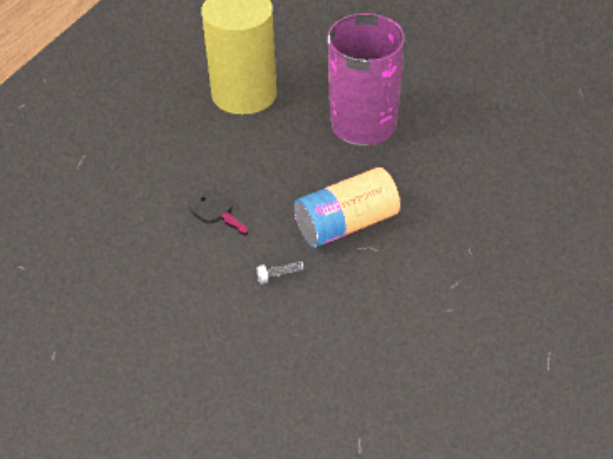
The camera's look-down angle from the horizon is 47°.
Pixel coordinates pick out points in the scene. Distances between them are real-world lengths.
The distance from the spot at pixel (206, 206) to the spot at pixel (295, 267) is 8 cm.
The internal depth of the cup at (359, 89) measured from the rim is 7 cm.
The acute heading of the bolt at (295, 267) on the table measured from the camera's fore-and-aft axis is 76°.
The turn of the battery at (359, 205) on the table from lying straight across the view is 28°.
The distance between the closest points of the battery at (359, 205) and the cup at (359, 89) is 5 cm.
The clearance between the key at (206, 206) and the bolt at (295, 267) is 3 cm.
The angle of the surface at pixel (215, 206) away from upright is 90°.
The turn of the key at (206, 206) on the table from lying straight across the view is 45°.
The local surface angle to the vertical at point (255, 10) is 90°.
